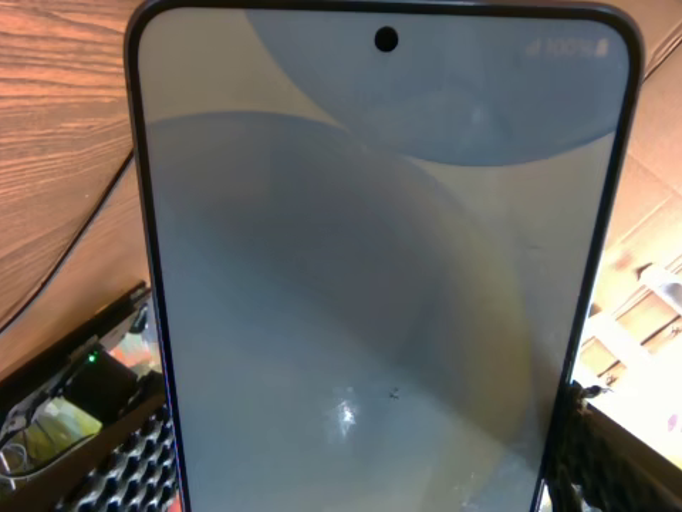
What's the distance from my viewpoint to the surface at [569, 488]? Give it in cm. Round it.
9 cm.
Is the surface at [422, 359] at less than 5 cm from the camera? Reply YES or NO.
NO.
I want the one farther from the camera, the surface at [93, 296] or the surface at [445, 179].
The surface at [93, 296].
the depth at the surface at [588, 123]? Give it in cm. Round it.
7 cm.
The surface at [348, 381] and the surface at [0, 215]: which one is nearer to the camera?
The surface at [348, 381].
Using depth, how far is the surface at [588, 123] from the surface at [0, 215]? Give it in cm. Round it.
32 cm.
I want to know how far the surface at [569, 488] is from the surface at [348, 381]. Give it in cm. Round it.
5 cm.
